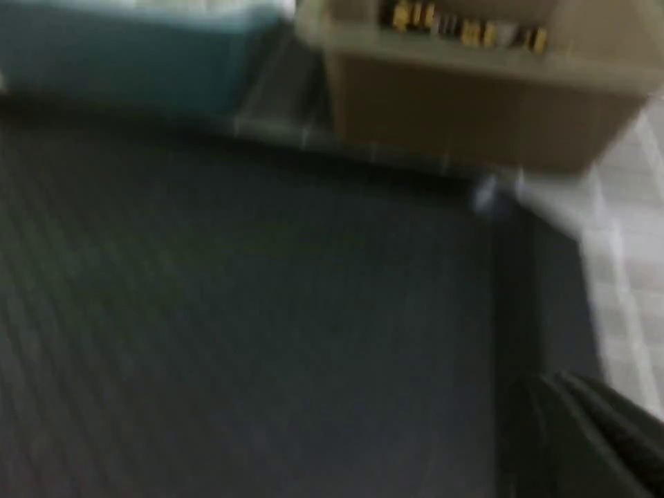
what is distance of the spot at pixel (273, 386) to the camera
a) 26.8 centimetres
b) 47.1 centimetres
a
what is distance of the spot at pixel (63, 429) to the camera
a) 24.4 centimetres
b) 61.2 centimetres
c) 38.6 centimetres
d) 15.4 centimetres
a
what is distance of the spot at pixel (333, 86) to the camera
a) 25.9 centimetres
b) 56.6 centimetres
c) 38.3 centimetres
c
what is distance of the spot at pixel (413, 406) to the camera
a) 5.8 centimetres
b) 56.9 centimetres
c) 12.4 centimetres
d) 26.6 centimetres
d
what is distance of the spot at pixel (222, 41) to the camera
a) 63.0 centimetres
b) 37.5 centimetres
b
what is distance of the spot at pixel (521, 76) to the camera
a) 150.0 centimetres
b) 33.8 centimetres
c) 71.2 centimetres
b
